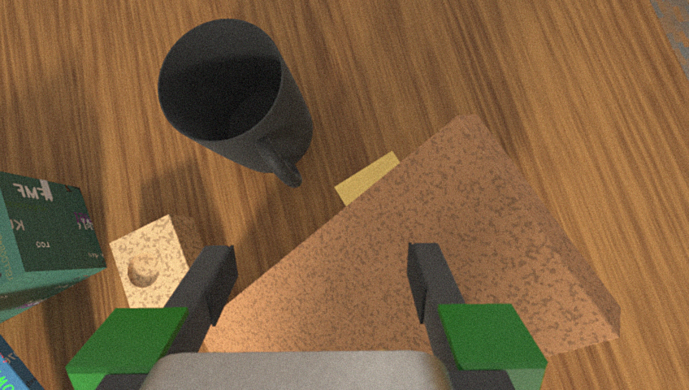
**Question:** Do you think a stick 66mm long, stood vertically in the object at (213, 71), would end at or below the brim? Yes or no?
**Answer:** yes

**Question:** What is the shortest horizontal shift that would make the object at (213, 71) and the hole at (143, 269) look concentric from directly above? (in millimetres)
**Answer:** 148

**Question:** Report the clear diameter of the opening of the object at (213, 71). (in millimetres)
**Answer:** 80

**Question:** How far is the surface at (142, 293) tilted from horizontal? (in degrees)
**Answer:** 0

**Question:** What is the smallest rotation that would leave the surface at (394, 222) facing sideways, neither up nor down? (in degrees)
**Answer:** 54

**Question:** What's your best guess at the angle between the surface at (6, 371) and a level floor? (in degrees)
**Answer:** 22

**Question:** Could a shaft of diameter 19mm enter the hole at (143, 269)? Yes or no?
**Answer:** yes

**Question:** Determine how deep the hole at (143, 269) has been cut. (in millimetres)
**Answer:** 6

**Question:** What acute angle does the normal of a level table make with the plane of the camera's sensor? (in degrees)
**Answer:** 79

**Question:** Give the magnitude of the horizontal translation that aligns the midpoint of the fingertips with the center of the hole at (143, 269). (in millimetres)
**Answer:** 165

